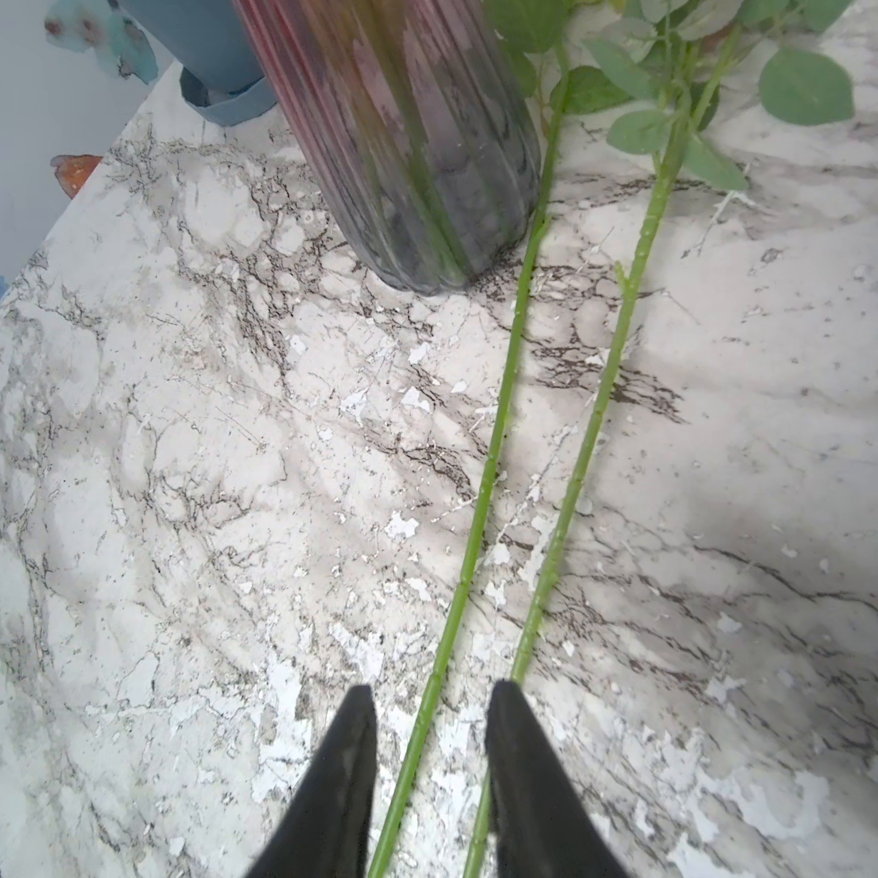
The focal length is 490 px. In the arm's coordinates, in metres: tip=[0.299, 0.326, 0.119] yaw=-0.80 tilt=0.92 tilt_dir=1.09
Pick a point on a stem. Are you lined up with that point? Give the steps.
Stem: at (524, 291)
Going straight down, the gripper lands at: (529, 685)
Offset right in the image ~ 0.012 m
Offset up in the image ~ 0.162 m
Image right, in the arm's axes = (cos(yaw), sin(yaw)) = (cos(-0.80), sin(-0.80)) = (0.697, -0.717)
Image up, in the arm's axes = (-sin(yaw), cos(yaw)) = (0.717, 0.697)
Move = offset right * image right + offset up * image up = 0.012 * (0.697, -0.717) + 0.162 * (0.717, 0.697) = (0.125, 0.104) m
New position = tip + move = (0.299, 0.326) + (0.125, 0.104) = (0.424, 0.430) m
Length of the move = sqrt(0.125**2 + 0.104**2) = 0.163 m
Lined up (within 0.02 m)? 0.163 >= 0.02, so no
